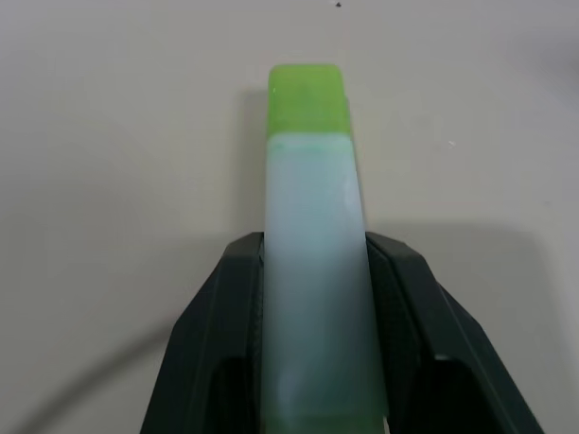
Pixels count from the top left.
Find the green highlighter. Give the pixel, then the depth in inches. (Use "none" if it's out of view.)

(314, 264), 3in

